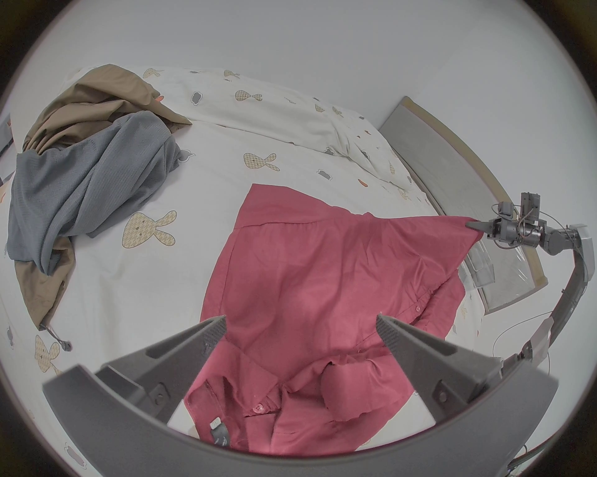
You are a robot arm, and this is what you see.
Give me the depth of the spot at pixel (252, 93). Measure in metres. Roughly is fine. It's about 0.37 metres away.
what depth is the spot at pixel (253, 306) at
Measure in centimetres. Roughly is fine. Close to 16 centimetres.
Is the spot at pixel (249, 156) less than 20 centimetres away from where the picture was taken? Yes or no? no
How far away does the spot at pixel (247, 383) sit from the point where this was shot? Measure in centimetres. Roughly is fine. I'd estimate 12 centimetres.
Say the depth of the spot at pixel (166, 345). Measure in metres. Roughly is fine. Roughly 0.05 metres.
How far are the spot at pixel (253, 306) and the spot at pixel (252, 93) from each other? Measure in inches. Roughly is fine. I'd say 22 inches.
